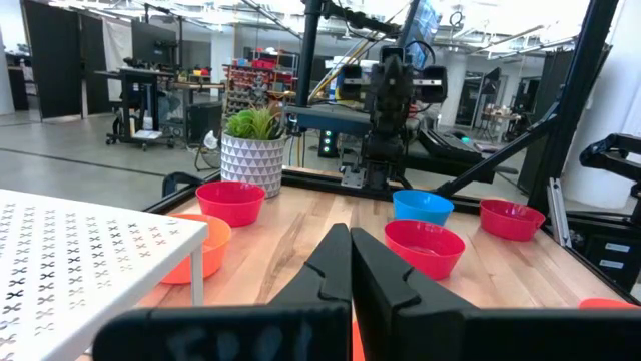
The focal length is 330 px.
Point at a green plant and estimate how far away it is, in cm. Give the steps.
Location: (252, 124)
Opposite edges: (227, 123), (279, 123)
Size in the image = 279 - 227 = 52 px
Physical size ~ 12.2 cm
Depth = focal length * physical size / size in the image = 330 * 12.2 / 52 = 77.4 cm
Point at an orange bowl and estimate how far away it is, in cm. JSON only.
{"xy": [218, 230], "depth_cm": 51.8}
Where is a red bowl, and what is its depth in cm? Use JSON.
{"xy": [513, 221], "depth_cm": 72.4}
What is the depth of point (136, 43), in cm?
397.3
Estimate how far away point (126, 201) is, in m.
2.249
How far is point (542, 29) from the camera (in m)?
4.142
